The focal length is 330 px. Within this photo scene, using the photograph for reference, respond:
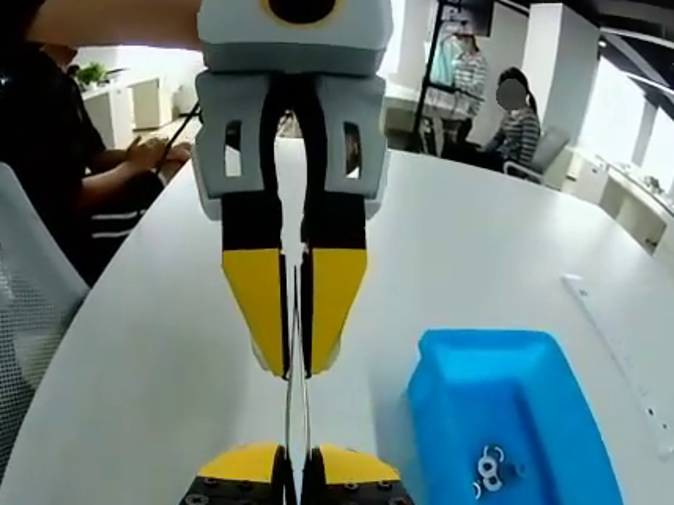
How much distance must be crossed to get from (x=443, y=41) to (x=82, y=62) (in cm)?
405.9

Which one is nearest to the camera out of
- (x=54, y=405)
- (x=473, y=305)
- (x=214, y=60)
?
(x=214, y=60)

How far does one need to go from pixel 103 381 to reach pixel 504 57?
4.958 m

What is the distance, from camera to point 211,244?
0.335 metres

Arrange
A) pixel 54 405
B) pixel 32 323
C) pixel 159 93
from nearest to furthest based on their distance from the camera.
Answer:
pixel 54 405
pixel 32 323
pixel 159 93

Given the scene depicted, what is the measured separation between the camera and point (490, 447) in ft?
0.597

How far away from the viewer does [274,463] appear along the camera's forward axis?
82mm

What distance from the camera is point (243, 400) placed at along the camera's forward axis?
195 millimetres

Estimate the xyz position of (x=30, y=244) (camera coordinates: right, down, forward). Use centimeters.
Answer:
(-25.8, -1.8, 19.5)

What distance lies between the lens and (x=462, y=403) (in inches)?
8.41

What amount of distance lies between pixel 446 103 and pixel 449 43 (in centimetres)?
45.4

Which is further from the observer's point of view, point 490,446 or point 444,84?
point 444,84

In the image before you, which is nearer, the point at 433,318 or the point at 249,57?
the point at 249,57

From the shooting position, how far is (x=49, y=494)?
0.326ft

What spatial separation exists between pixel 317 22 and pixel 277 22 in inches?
0.57

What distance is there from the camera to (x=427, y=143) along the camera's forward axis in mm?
2297

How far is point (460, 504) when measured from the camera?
12.0cm

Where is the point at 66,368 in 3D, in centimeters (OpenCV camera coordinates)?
(-20.2, 8.2, 17.8)

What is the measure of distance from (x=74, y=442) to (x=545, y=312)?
0.456 meters

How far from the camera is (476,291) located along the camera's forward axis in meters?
0.335

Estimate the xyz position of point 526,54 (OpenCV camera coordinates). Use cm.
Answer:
(254.8, -269.4, 330.1)

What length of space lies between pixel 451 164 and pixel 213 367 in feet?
2.336

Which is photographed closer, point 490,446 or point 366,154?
point 366,154
